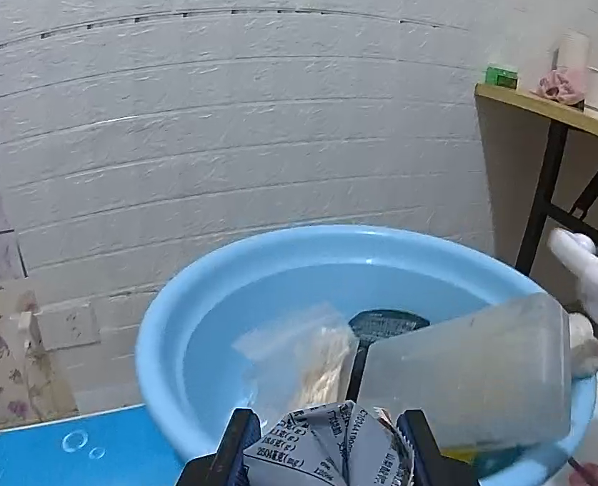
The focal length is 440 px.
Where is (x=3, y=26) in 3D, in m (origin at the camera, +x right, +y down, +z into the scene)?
(-0.448, -0.349, 0.499)

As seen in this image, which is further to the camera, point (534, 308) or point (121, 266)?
point (121, 266)

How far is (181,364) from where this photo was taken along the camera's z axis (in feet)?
0.75

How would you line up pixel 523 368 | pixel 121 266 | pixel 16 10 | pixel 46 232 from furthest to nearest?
pixel 121 266, pixel 46 232, pixel 16 10, pixel 523 368

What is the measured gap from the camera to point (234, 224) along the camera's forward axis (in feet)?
2.56

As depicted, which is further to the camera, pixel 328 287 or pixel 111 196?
pixel 111 196

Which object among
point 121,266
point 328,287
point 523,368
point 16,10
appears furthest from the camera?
point 121,266

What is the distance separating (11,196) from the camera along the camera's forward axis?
2.011 feet

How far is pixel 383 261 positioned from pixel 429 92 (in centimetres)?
57.6

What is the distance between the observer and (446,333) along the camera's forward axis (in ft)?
0.64

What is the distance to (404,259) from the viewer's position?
33.6 cm

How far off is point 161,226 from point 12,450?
523 millimetres

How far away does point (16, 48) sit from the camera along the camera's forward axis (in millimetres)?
523

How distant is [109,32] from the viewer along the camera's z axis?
571mm

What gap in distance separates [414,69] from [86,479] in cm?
79.5

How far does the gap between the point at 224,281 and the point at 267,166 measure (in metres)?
0.49

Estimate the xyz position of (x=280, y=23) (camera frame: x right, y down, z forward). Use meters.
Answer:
(-0.034, -0.360, 0.655)

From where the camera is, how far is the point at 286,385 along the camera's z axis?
21.2 centimetres

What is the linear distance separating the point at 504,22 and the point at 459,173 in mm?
355

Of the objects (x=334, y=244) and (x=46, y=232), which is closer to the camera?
(x=334, y=244)

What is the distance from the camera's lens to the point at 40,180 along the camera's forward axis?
24.58 inches

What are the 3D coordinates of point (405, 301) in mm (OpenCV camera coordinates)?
(83, 45, 333)
